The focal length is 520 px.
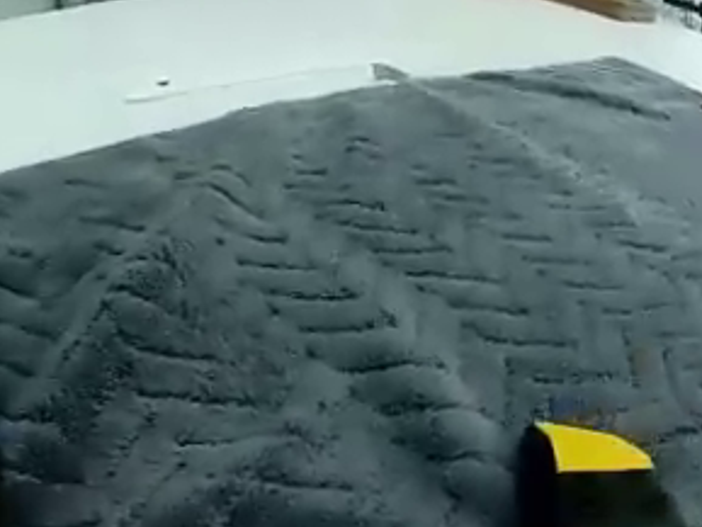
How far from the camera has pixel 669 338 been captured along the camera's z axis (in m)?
0.162

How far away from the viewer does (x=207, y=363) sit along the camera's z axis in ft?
0.450

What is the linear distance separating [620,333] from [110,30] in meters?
0.606

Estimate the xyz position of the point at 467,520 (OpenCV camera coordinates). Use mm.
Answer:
(29, 59, 107)

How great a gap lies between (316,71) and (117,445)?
1.124 feet

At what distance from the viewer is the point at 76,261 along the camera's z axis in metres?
0.164

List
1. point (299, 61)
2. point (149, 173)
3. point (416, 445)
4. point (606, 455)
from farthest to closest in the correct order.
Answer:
point (299, 61) > point (149, 173) > point (416, 445) > point (606, 455)

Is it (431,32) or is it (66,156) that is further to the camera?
(431,32)

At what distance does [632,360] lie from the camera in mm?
153

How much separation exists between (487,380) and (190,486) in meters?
0.085

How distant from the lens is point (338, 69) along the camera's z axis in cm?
39.5

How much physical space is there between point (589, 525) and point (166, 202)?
18.8 cm

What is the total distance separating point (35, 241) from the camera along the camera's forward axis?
169mm

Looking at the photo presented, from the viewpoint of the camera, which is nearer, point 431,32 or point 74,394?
point 74,394

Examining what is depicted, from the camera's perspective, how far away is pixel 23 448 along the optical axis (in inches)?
4.01

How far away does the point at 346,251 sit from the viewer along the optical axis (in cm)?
18.8

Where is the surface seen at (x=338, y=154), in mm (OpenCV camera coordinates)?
(-6, -55, 255)
